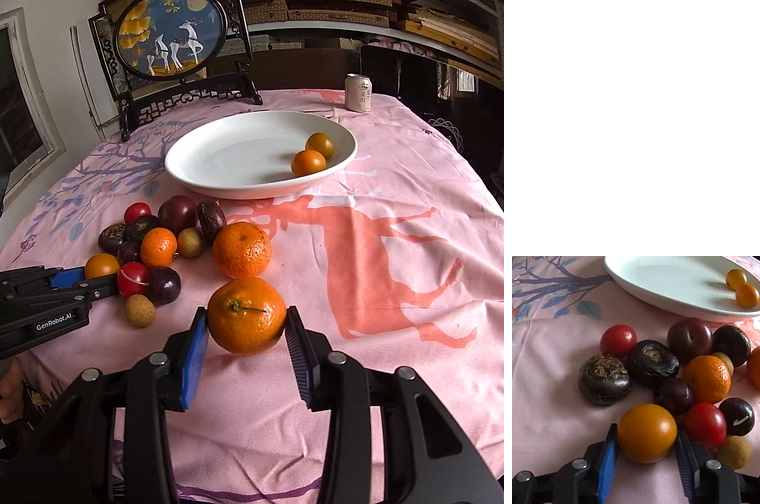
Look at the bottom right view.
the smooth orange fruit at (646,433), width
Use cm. Just about 3.5cm.
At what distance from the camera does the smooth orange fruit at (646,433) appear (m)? The camera is 0.099m from the smooth orange fruit at (646,433).
